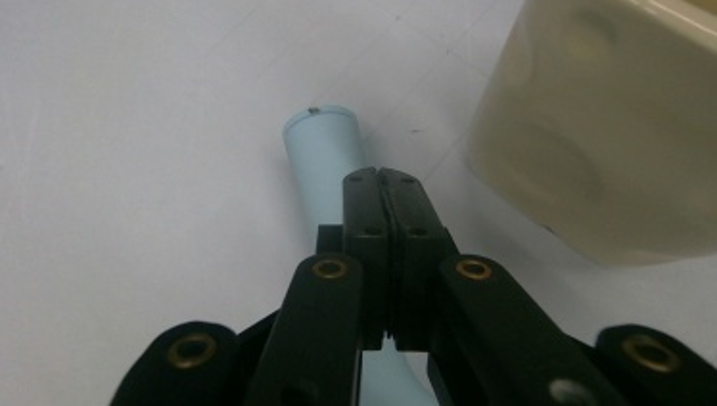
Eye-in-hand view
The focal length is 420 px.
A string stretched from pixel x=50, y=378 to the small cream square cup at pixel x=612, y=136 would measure 21 centimetres.
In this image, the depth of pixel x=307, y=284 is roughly 7 centimetres.
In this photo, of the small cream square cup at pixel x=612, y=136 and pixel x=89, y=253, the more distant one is pixel x=89, y=253.
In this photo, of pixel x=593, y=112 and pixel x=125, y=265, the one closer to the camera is pixel x=593, y=112.
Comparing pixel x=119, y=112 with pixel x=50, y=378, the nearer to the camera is pixel x=50, y=378.
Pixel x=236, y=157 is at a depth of 18 centimetres.
